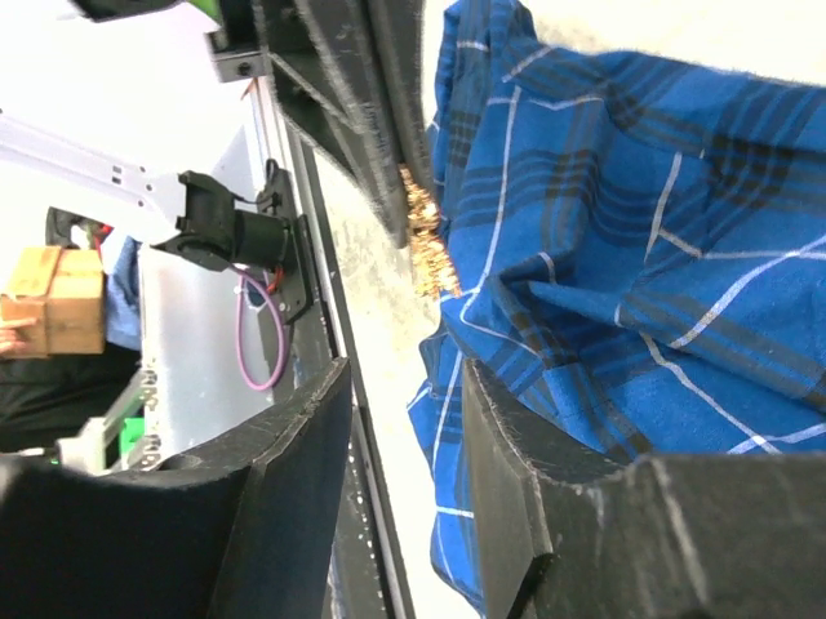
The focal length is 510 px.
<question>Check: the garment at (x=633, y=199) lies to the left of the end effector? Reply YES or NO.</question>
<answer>NO.</answer>
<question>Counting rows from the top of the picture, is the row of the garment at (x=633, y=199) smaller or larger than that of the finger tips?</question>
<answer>Smaller.</answer>
